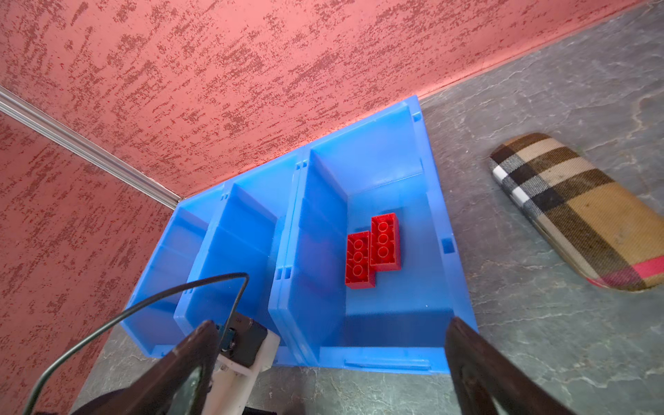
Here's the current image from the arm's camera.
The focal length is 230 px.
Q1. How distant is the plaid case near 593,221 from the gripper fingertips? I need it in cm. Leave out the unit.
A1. 23.9

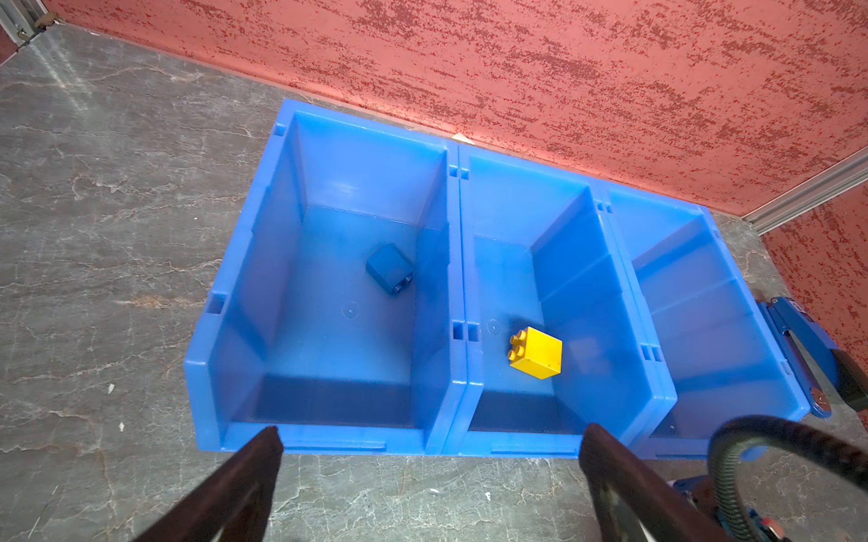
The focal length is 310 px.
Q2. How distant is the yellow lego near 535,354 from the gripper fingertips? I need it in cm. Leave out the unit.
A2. 22.6

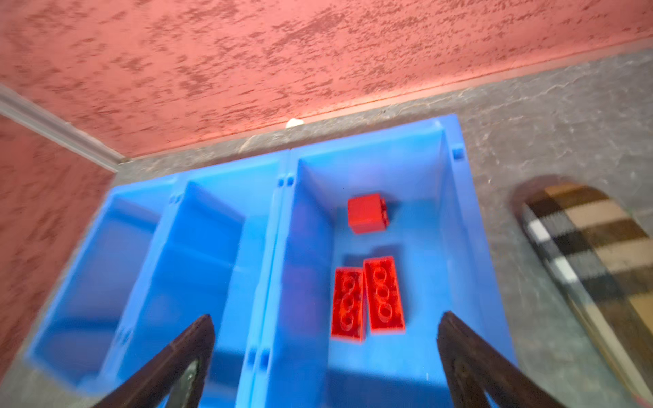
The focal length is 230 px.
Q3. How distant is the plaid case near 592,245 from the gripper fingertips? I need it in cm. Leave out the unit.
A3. 22.7

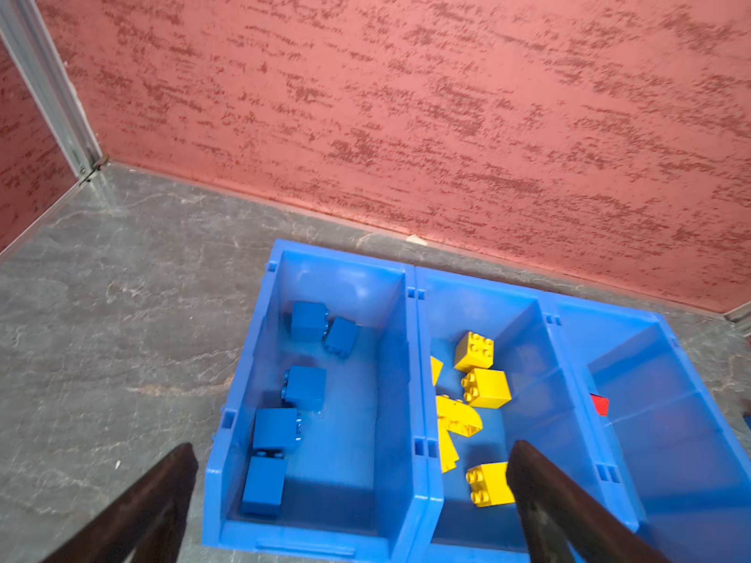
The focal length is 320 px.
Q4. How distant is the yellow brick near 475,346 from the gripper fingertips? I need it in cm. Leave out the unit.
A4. 32.0

